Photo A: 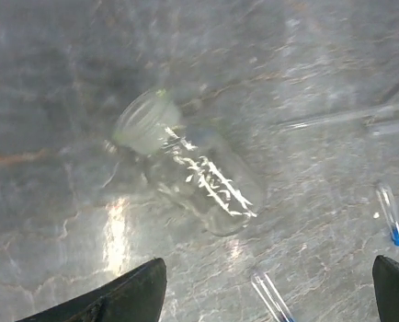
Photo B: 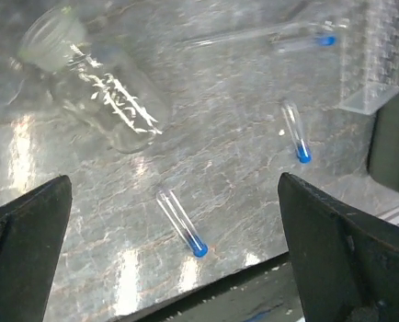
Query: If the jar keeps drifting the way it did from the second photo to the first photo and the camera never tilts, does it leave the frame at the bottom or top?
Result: bottom
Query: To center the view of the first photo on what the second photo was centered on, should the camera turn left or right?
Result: right
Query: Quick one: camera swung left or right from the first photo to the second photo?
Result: right
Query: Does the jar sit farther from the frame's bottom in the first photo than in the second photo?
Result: no
